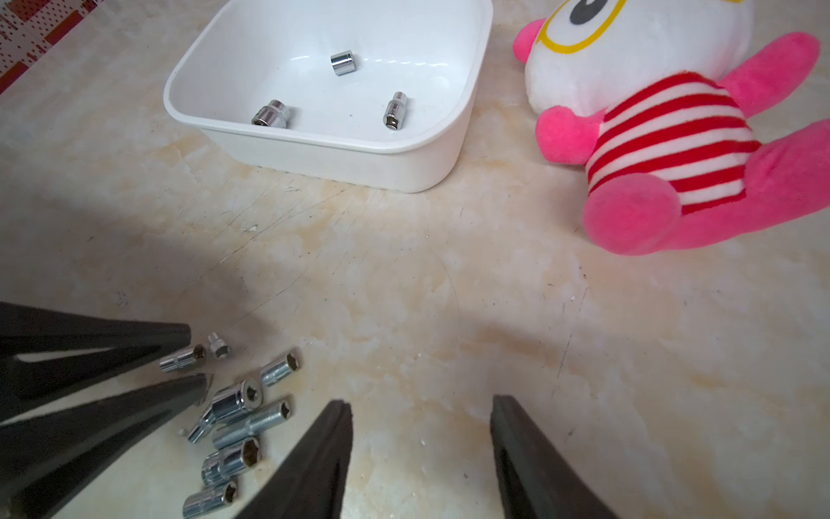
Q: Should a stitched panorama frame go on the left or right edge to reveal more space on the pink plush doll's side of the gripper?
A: right
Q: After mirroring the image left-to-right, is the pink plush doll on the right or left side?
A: left
